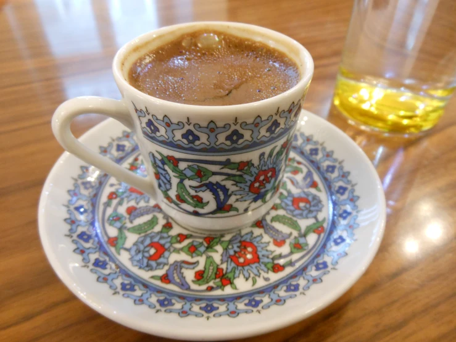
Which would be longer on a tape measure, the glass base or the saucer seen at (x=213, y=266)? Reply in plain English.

I'd go with the saucer.

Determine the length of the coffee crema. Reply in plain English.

5.8 centimetres or so.

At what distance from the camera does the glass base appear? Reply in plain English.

Approximately 20.0 centimetres.

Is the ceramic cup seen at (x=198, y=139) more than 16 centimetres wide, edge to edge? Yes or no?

no

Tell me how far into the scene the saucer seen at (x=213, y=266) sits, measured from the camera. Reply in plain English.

The saucer seen at (x=213, y=266) sits about 14.6 centimetres away.

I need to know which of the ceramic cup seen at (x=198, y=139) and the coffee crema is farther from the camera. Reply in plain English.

The coffee crema is the farther one.

